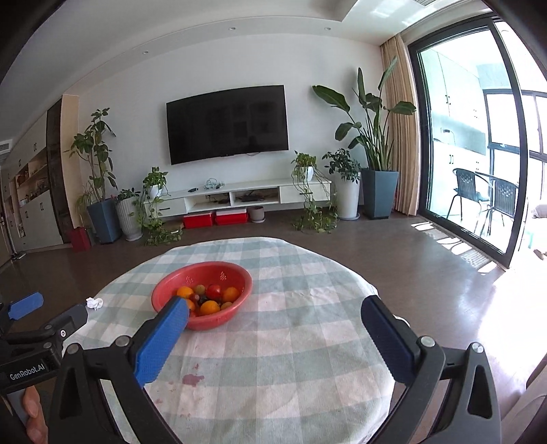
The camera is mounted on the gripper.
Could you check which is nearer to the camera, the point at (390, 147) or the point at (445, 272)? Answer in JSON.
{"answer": "point at (445, 272)"}
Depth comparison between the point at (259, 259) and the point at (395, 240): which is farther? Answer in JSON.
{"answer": "point at (395, 240)"}
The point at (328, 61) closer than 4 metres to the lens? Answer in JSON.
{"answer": true}
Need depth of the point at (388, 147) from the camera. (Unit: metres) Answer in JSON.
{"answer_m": 2.33}
